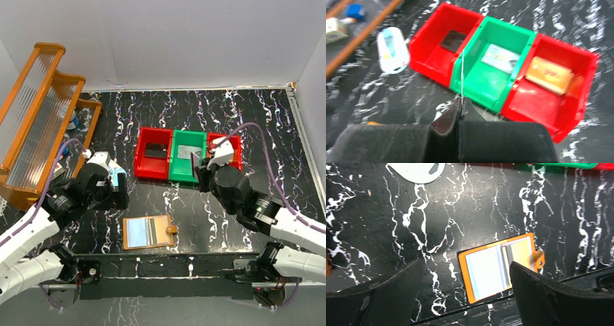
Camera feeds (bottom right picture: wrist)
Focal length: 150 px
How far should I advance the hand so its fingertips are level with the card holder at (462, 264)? ~6.2 cm
